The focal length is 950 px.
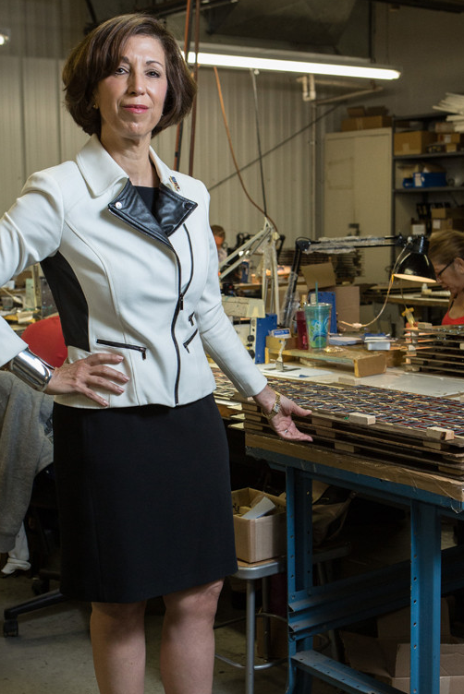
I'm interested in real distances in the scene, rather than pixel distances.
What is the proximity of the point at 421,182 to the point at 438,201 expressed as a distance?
30 cm

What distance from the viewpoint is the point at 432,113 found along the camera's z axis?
8.46m

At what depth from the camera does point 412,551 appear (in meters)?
1.93

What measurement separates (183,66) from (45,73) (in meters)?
6.45

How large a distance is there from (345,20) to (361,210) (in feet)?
6.35

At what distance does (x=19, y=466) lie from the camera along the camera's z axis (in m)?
2.70

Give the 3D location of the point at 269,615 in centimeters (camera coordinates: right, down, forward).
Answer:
(10, 70, 248)

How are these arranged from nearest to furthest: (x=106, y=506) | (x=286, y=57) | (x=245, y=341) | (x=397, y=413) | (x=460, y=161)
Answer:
(x=106, y=506) < (x=397, y=413) < (x=245, y=341) < (x=286, y=57) < (x=460, y=161)

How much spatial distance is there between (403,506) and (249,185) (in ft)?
23.8

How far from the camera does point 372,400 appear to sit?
224 cm

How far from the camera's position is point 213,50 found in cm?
459

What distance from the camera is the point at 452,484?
178 cm

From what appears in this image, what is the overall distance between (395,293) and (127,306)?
517 cm

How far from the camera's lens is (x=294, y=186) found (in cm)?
935

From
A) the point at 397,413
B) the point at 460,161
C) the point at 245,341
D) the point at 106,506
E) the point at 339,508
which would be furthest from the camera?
the point at 460,161

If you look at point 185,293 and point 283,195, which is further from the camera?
point 283,195

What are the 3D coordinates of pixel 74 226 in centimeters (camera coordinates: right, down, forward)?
(-28, -21, 166)

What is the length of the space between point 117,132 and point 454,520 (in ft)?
7.17

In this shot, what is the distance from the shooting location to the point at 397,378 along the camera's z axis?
112 inches

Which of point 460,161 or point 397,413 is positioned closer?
point 397,413

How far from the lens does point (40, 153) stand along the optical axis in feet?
25.7

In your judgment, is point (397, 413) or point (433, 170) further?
point (433, 170)

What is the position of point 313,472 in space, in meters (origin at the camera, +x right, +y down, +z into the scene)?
(0.19, 0.29, 2.17)
